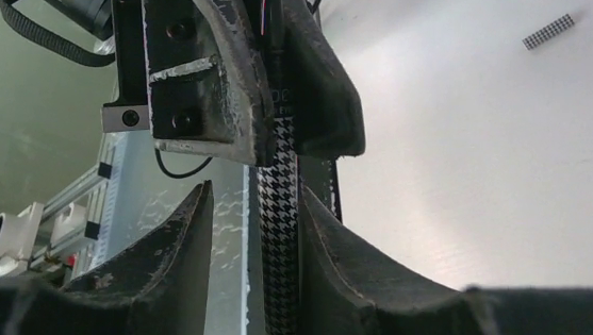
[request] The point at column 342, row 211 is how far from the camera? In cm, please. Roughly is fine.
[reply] around 44 centimetres
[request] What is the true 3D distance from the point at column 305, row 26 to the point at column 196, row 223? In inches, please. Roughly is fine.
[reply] around 2 inches
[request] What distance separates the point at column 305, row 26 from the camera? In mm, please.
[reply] around 107 millimetres
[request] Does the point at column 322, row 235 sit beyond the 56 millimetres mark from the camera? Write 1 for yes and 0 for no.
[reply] 1
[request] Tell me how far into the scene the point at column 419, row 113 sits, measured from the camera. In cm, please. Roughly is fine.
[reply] around 42 centimetres
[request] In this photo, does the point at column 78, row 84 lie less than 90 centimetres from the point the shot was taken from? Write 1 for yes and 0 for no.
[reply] 0
